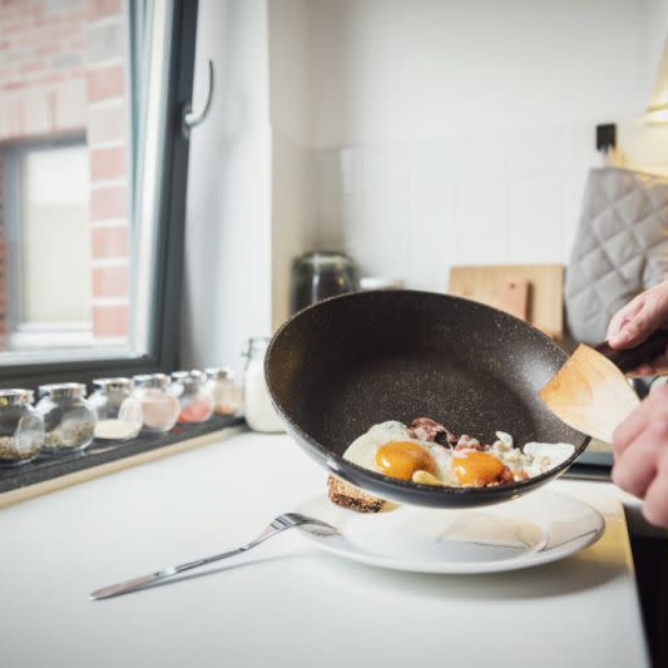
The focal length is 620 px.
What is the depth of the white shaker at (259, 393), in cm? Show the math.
Edge pixels: (251, 337), (266, 433)
True size ≈ 21.2 cm
Apparent size = √((266 - 251)² + (433 - 337)²) = 97 px
Distance = focal length × true size / apparent size = 620 × 21.2 / 97 = 135.5 cm
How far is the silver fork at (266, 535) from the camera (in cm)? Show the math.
Edge pixels: (90, 597), (334, 527)
True size ≈ 24.5 cm
Apparent size = √((334 - 90)² + (597 - 527)²) = 254 px
Distance = focal length × true size / apparent size = 620 × 24.5 / 254 = 59.8 cm
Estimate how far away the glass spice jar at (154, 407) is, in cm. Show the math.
Edge pixels: (151, 374), (164, 433)
True size ≈ 11.3 cm
Apparent size = √((164 - 151)² + (433 - 374)²) = 60 px
Distance = focal length × true size / apparent size = 620 × 11.3 / 60 = 116.8 cm
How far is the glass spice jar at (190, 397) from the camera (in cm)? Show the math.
Edge pixels: (192, 370), (192, 423)
True size ≈ 10.9 cm
Apparent size = 423 - 370 = 53 px
Distance = focal length × true size / apparent size = 620 × 10.9 / 53 = 127.5 cm
